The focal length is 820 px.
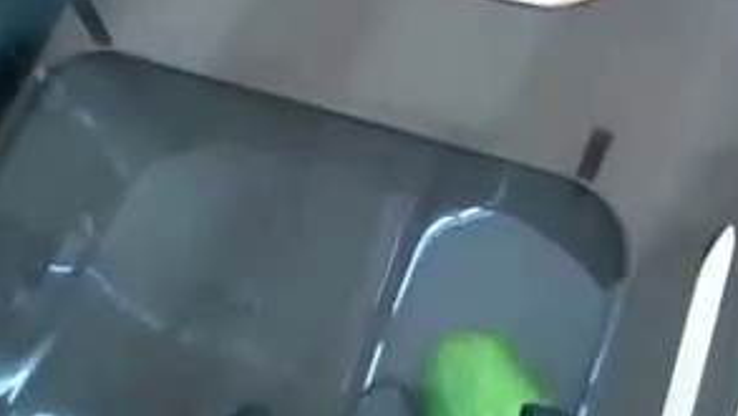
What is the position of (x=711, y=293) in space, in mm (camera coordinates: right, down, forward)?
(85, 22, 205)

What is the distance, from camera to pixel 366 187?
22.4cm

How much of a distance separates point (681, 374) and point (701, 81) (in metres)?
0.082

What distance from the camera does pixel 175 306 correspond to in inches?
8.41

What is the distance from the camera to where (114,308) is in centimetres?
21.4

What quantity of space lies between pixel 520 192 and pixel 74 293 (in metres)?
0.123

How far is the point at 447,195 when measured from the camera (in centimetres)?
22.1

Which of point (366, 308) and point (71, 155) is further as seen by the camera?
point (71, 155)

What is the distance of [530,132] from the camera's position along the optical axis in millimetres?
203

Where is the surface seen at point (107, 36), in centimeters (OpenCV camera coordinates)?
(-7.6, -4.9, 23.9)

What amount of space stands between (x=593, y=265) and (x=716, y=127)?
7.2cm

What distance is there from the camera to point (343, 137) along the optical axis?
0.230 m

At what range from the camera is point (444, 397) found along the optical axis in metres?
0.174

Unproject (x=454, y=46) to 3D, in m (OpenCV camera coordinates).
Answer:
(0.019, -0.036, 0.188)

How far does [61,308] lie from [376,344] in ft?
0.282

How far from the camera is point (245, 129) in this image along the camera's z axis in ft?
0.764

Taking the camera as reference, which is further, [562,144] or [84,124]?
[84,124]

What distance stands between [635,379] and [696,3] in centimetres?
9.1

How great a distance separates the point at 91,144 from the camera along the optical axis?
234 millimetres

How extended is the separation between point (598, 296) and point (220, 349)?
9.7cm
